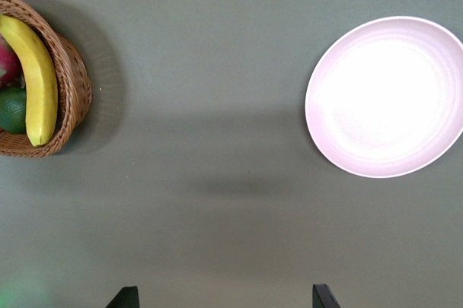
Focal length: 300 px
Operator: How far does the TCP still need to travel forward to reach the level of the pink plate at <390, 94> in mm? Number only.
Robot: 232
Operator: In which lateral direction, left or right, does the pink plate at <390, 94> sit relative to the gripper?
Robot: right
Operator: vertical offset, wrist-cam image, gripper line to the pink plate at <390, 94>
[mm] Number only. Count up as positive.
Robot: 149
